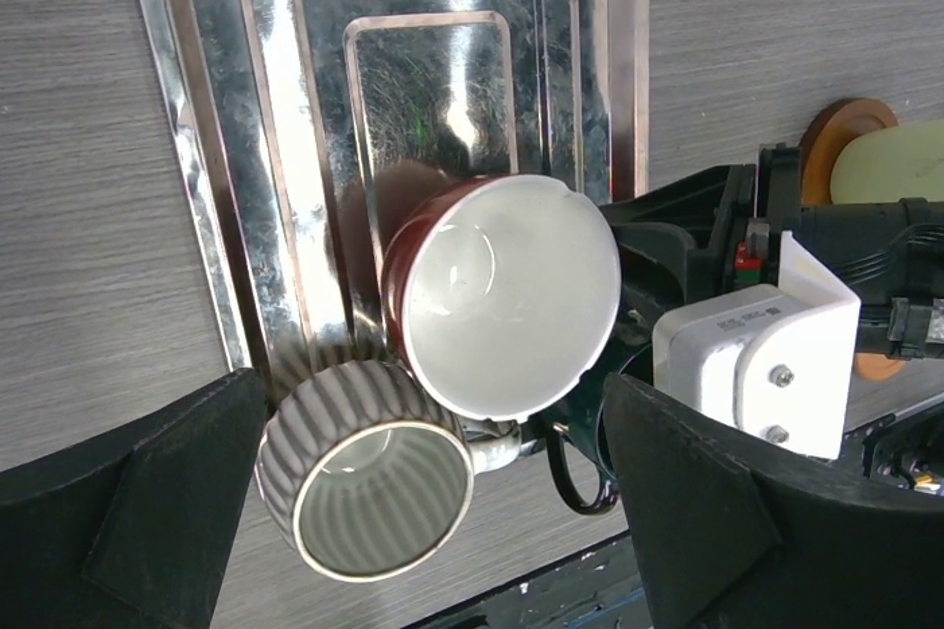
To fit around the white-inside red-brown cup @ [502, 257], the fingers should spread 112 millimetres.
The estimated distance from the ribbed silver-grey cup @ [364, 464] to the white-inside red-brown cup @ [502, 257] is 137 millimetres.
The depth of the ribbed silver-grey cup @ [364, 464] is 321 millimetres.
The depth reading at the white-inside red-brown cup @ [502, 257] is 323 millimetres.
